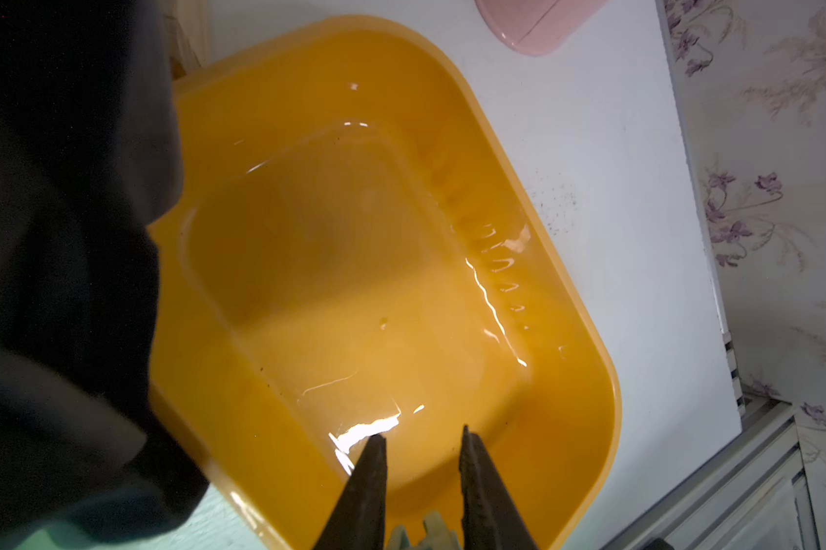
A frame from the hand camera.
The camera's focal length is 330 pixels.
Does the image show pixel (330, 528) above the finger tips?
no
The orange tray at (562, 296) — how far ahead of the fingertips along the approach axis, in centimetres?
about 8.3 centimeters
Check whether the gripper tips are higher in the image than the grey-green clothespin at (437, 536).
yes
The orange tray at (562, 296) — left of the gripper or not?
no
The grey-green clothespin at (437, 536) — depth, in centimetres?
about 7.6 centimeters
